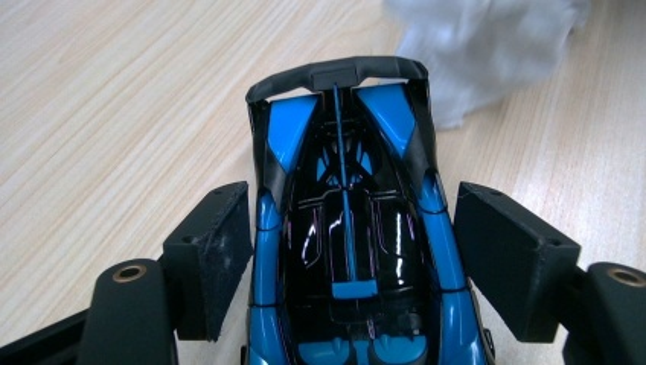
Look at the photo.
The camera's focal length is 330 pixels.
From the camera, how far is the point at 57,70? about 8 inches
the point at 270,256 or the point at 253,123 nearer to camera the point at 270,256
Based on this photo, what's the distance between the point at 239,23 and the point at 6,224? about 6 inches
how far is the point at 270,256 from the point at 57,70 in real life about 9 inches
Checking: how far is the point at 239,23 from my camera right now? about 8 inches
